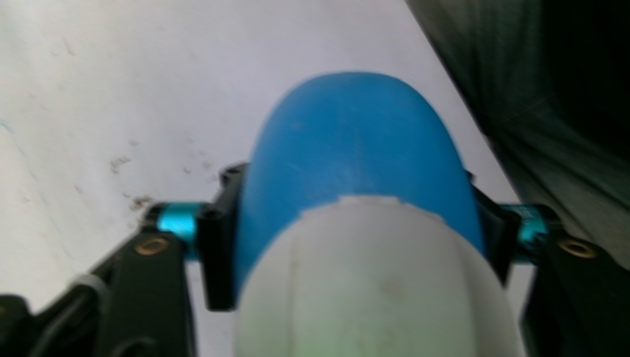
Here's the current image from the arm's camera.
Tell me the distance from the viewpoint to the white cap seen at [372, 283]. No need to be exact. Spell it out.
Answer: Six centimetres
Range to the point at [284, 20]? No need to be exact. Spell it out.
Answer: Twenty-four centimetres
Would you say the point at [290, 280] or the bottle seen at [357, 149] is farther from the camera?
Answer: The bottle seen at [357, 149]
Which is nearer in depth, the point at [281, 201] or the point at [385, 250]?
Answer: The point at [385, 250]
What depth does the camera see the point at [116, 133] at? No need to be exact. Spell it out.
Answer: Twenty-four centimetres
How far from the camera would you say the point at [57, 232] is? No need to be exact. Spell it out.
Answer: Twenty-three centimetres
